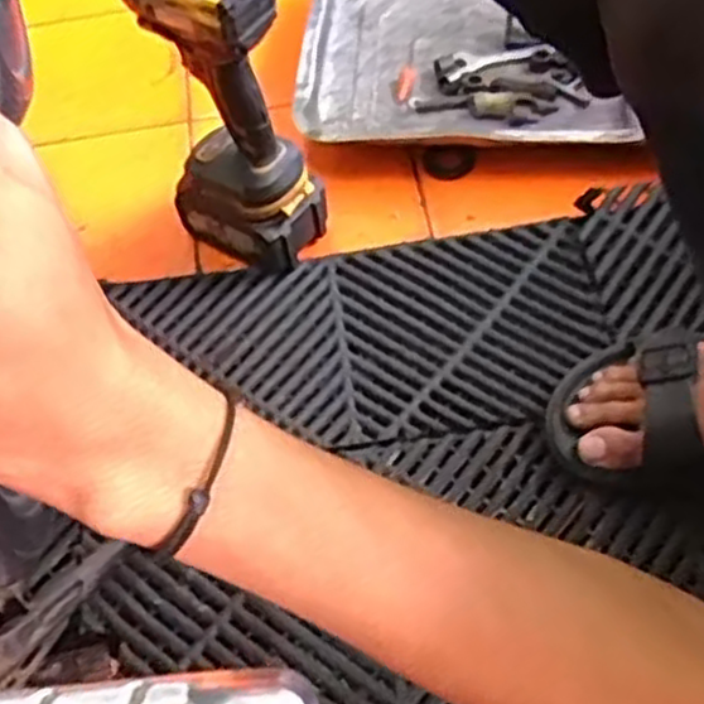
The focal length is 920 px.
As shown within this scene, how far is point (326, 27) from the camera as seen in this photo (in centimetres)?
88.7

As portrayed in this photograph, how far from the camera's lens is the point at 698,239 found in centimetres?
41.0

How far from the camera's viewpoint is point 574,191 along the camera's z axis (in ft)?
2.519

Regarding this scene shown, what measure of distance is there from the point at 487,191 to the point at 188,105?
1.011ft

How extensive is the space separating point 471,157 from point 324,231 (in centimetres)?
14.6

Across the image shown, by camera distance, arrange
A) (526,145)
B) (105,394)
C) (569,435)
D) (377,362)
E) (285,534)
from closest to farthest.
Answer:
(105,394)
(285,534)
(569,435)
(377,362)
(526,145)

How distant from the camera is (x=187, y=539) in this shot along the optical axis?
25.3 centimetres

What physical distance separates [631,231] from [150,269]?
15.45 inches

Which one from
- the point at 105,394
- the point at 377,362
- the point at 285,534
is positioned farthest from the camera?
the point at 377,362

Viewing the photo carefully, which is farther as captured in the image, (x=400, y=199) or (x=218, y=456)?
(x=400, y=199)

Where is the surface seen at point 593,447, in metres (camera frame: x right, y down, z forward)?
(0.163, 0.064, 0.630)

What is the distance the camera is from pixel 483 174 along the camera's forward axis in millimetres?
796

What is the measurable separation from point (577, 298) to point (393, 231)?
162 millimetres

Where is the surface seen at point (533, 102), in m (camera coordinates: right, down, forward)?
(0.160, -0.221, 0.834)

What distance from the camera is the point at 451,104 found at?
0.846m

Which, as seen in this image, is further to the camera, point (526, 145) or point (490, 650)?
point (526, 145)

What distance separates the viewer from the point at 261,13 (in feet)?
1.956

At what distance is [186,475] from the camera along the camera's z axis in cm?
25.2

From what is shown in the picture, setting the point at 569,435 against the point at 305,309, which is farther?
the point at 305,309

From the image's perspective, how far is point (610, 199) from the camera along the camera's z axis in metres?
0.755

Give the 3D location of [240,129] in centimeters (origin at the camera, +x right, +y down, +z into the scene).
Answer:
(-8.2, -16.3, 67.6)

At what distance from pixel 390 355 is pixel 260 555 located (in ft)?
1.497

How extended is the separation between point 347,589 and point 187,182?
1.770ft
